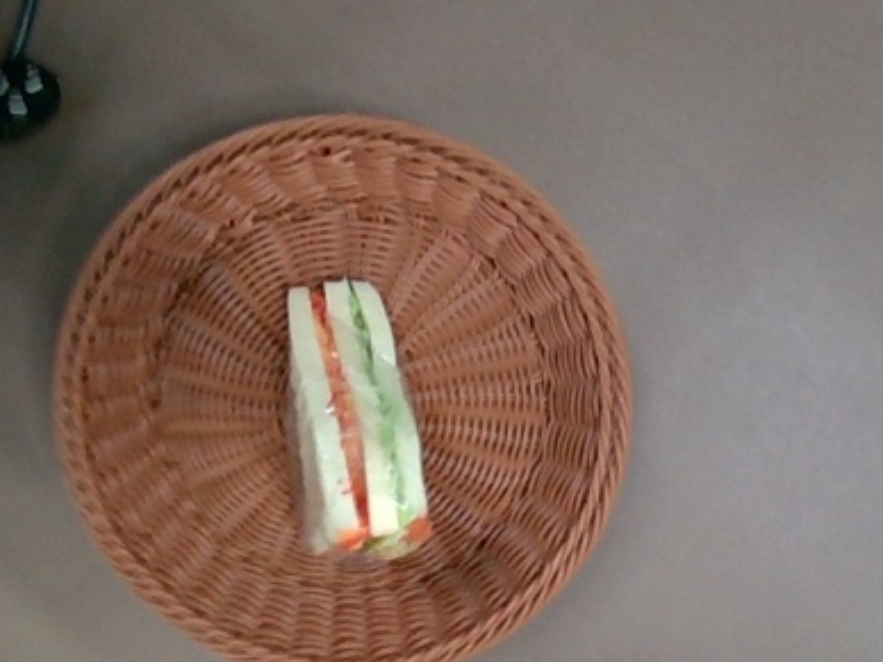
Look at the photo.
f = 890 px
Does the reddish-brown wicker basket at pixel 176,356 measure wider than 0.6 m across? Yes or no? No.
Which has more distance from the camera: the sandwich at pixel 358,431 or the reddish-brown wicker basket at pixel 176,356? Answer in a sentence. Given the reddish-brown wicker basket at pixel 176,356 and the sandwich at pixel 358,431, the farther one from the lens is the reddish-brown wicker basket.
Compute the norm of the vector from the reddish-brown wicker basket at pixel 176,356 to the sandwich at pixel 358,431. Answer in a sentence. Taking depth into account, the reddish-brown wicker basket at pixel 176,356 and the sandwich at pixel 358,431 are 13.8 cm apart.
